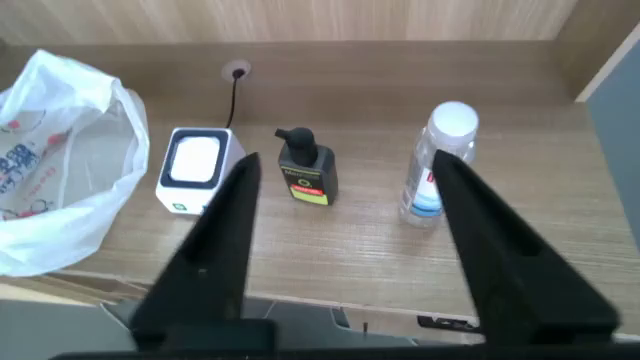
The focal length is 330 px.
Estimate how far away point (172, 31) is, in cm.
65.7
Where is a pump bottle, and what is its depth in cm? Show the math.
Location: (304, 175)
Endpoints: (281, 170), (335, 162)
Size in the image = √((335 - 281)² + (170 - 162)²) = 55 px
True size ≈ 6.7 cm
Depth = focal length × true size / size in the image = 330 × 6.7 / 55 = 40.2 cm
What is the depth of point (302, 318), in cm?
104.6
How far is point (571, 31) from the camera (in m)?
0.538
